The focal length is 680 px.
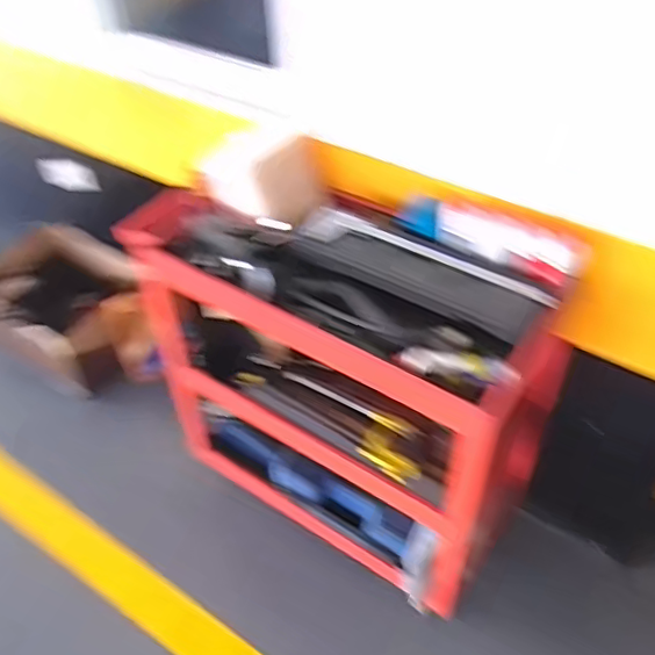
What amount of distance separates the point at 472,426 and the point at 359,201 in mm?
483

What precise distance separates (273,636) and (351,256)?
118.4 centimetres

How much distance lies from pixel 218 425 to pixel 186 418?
9.1cm

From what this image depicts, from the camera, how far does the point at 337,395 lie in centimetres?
139.6

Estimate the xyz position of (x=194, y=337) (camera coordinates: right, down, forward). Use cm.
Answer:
(-31.6, 2.3, 161.0)

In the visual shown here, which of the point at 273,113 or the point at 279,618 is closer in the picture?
the point at 273,113

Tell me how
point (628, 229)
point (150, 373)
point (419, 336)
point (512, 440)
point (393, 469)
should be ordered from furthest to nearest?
point (150, 373), point (628, 229), point (512, 440), point (393, 469), point (419, 336)

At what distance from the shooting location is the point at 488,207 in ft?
3.80

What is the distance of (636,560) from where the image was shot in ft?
4.66

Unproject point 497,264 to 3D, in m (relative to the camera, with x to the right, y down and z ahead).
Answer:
(0.287, -0.107, 1.142)

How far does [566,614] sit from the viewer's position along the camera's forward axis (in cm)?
151.2

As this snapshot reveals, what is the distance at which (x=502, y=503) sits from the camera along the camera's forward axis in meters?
1.43

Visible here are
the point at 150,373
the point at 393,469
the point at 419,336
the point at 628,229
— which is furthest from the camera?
the point at 150,373

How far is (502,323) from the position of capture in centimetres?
108.1

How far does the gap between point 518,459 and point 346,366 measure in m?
0.41

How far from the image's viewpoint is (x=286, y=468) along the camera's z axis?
1.57m

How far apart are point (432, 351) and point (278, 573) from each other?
107.3cm

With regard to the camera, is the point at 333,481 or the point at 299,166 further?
the point at 333,481

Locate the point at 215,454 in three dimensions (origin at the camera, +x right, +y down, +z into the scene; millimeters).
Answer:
(-283, 322, 1711)

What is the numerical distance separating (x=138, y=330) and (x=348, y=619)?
997mm

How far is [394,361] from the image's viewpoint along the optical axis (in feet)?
3.44

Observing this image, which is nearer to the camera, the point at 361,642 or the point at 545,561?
the point at 545,561

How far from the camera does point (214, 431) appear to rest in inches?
66.45
